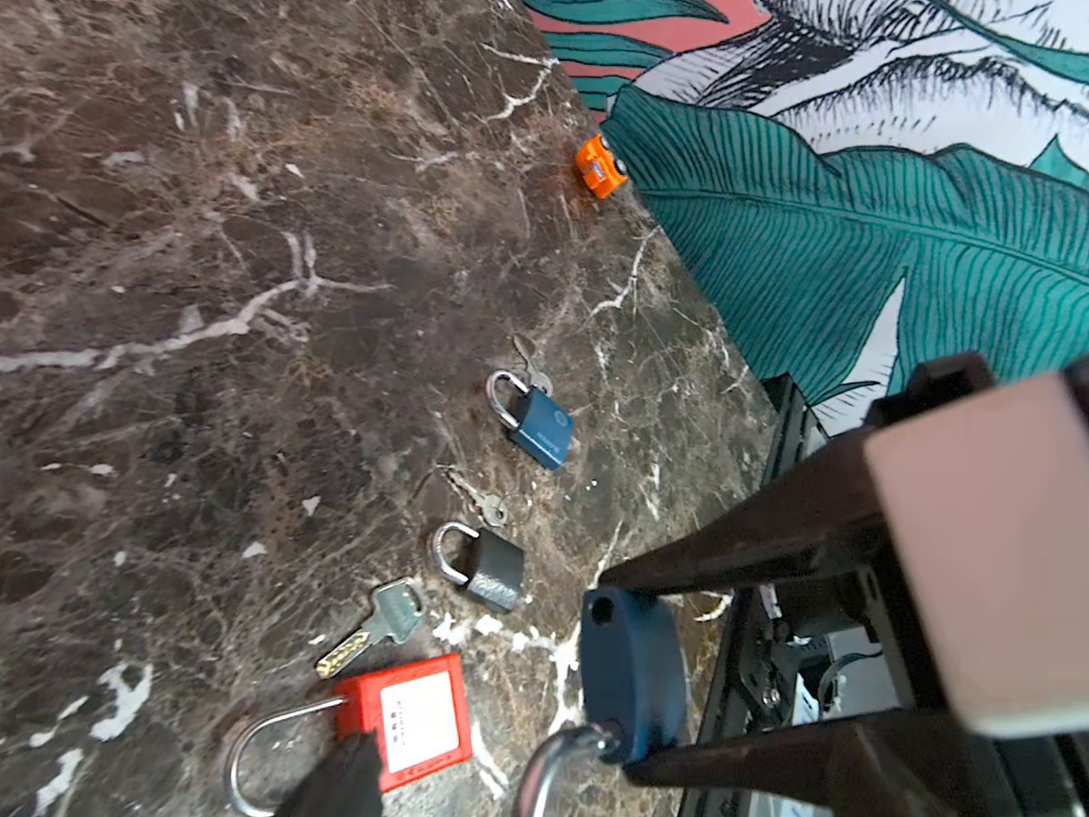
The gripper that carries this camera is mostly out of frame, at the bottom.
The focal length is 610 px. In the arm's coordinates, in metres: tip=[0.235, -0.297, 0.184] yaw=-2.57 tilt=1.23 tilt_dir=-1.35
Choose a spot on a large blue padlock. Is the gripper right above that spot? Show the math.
Large blue padlock: pixel (632, 670)
Spot straight below the gripper: (594, 765)
Error right in the image ≈ 0.036 m
Error up in the image ≈ 0.024 m
Image right, in the arm's axes = (cos(yaw), sin(yaw)) = (cos(-2.57), sin(-2.57)) = (-0.841, -0.541)
Image up, in the arm's axes = (-sin(yaw), cos(yaw)) = (0.541, -0.841)
Move = error right × image right + error up × image up = 0.036 × (-0.841, -0.541) + 0.024 × (0.541, -0.841) = (-0.017, -0.040) m
Target = tip + move = (0.235, -0.297) + (-0.017, -0.040) = (0.218, -0.337) m
Distance to move = √((-0.017)² + (-0.040)²) = 0.043 m
Lined up (within 0.02 m)? 0.043 ≥ 0.02, so no
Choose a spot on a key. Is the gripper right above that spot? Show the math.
Key: pixel (375, 628)
Spot straight below the gripper: (594, 765)
Error right in the image ≈ 0.039 m (measured in the arm's xy plane; from this camera angle, the point appears left of the landing spot)
Error up in the image ≈ 0.066 m
Image right, in the arm's axes = (cos(yaw), sin(yaw)) = (cos(-2.57), sin(-2.57)) = (-0.841, -0.541)
Image up, in the arm's axes = (-sin(yaw), cos(yaw)) = (0.541, -0.841)
Move = error right × image right + error up × image up = 0.039 × (-0.841, -0.541) + 0.066 × (0.541, -0.841) = (0.003, -0.077) m
Target = tip + move = (0.235, -0.297) + (0.003, -0.077) = (0.238, -0.374) m
Distance to move = √(0.003² + (-0.077)²) = 0.077 m
Lined up (within 0.02 m)? 0.077 ≥ 0.02, so no
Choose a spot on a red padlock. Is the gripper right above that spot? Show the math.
Red padlock: pixel (408, 722)
Spot straight below the gripper: (594, 765)
Error right in the image ≈ 0.052 m (measured in the arm's xy plane; from this camera angle, the point appears left of the landing spot)
Error up in the image ≈ 0.032 m
Image right, in the arm's axes = (cos(yaw), sin(yaw)) = (cos(-2.57), sin(-2.57)) = (-0.841, -0.541)
Image up, in the arm's axes = (-sin(yaw), cos(yaw)) = (0.541, -0.841)
Move = error right × image right + error up × image up = 0.052 × (-0.841, -0.541) + 0.032 × (0.541, -0.841) = (-0.026, -0.055) m
Target = tip + move = (0.235, -0.297) + (-0.026, -0.055) = (0.209, -0.352) m
Distance to move = √((-0.026)² + (-0.055)²) = 0.061 m
Lined up (within 0.02 m)? 0.061 ≥ 0.02, so no
